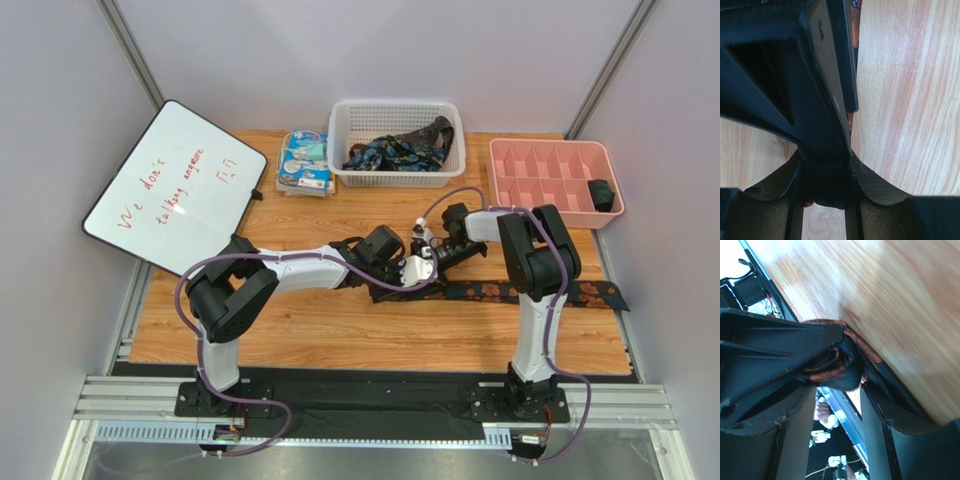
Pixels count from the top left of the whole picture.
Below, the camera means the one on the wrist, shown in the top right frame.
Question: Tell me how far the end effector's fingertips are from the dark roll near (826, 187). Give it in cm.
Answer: 3.6

